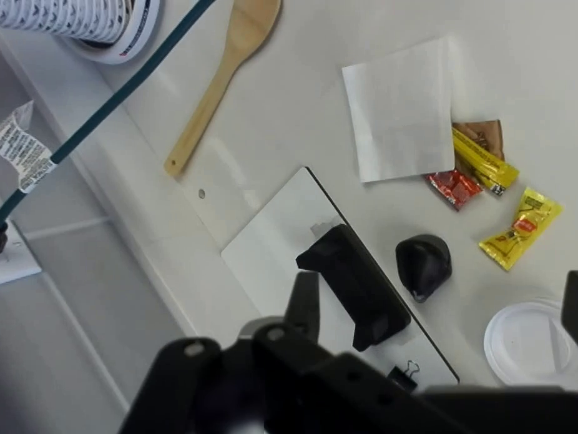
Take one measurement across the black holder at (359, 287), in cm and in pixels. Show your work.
Actual size ≈ 13.4 cm
Opposite edges: (319, 238), (388, 338)
Size in the image = √((388 − 319)² + (338 − 238)²) = 121 px
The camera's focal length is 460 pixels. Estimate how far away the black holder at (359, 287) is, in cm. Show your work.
Distance = focal length × actual size ÷ size in the image = 460 × 13.4 ÷ 121 = 50.9 cm
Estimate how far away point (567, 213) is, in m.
0.404
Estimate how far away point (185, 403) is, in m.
0.090
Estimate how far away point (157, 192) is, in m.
0.618
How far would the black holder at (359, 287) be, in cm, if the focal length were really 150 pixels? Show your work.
Distance = focal length × actual size ÷ size in the image = 150 × 13.4 ÷ 121 = 16.6 cm
